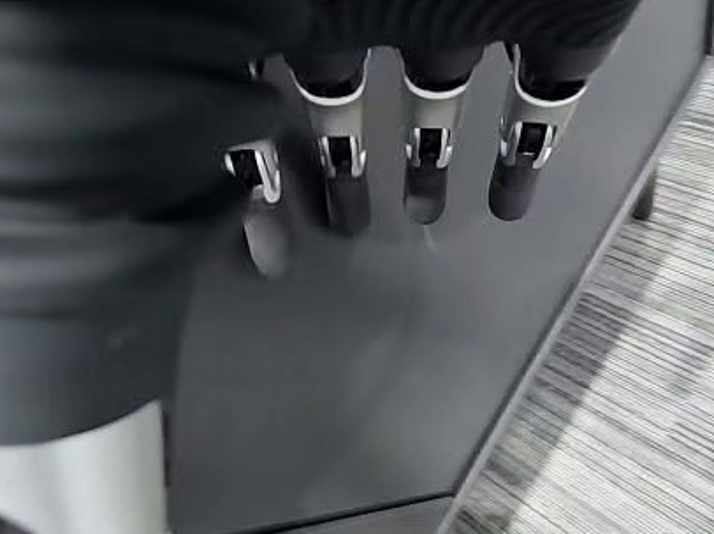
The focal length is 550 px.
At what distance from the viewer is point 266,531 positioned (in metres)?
0.240

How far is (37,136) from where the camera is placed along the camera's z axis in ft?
0.177

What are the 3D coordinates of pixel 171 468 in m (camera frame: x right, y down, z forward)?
(-0.062, 0.068, 0.183)

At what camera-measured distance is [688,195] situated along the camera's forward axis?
622 millimetres

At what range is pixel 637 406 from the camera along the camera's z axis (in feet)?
1.867

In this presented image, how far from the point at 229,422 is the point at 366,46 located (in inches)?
5.81

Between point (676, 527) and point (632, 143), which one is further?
point (676, 527)

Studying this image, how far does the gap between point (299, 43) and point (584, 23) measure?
41mm

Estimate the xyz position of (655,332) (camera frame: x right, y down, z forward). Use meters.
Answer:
(0.326, 0.072, 0.587)

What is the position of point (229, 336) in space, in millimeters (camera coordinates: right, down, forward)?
(-41, 23, 179)

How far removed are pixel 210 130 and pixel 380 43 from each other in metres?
0.031

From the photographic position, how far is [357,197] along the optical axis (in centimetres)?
18.3

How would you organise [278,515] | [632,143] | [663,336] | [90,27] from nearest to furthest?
[90,27], [278,515], [632,143], [663,336]

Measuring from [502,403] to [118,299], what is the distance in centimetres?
38.9

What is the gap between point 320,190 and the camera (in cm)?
18.4

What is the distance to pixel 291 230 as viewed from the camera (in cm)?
18.1

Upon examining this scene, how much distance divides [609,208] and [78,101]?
16.18 inches

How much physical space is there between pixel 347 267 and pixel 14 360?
0.504ft

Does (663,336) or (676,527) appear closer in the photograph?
(676,527)

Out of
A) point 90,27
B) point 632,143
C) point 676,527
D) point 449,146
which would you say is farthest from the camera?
point 676,527

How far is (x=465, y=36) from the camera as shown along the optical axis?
3.22 inches

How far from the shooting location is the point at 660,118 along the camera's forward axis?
0.403m

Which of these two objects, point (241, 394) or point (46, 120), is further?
point (241, 394)
